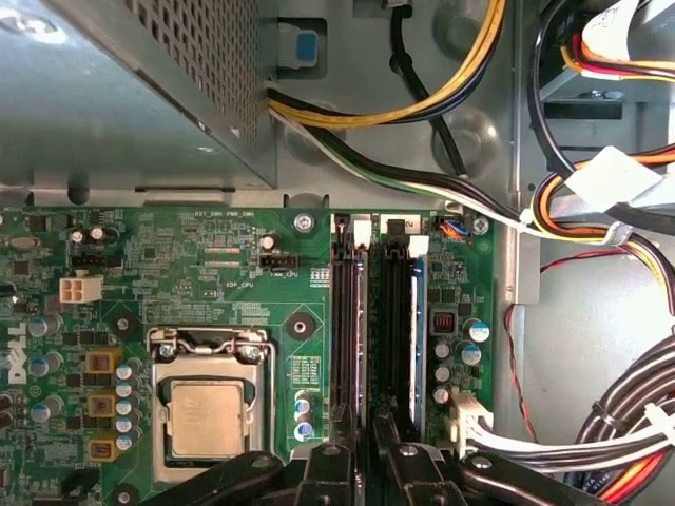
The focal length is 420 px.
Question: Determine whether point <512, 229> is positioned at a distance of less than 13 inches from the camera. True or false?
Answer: True.

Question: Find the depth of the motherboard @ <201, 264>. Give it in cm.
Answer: 18 centimetres.

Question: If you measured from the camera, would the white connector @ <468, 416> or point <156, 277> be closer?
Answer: The white connector @ <468, 416>.

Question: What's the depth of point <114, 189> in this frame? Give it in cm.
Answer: 18 centimetres.

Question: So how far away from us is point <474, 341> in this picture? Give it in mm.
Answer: 171 millimetres.

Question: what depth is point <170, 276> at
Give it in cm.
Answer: 18 centimetres.

